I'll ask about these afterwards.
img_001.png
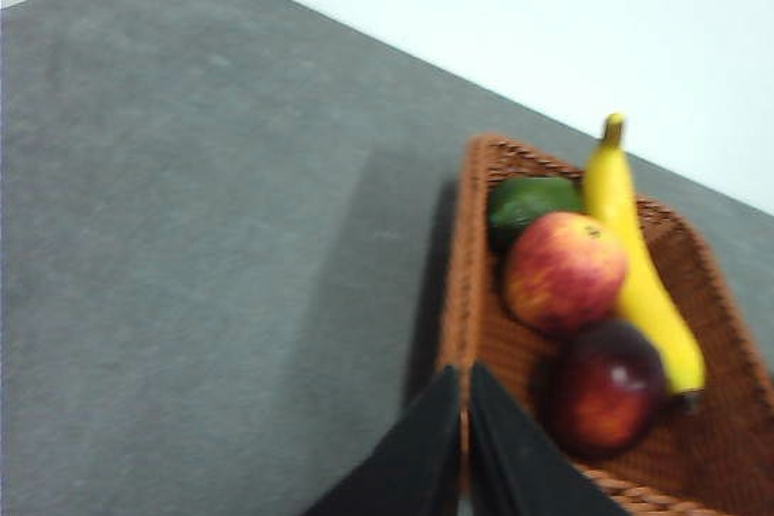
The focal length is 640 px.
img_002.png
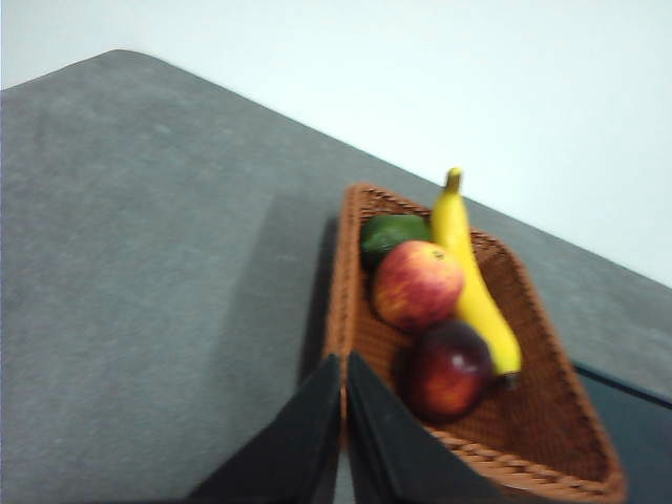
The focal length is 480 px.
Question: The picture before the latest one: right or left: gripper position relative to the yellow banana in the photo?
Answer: left

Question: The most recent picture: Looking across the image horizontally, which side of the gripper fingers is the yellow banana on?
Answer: right

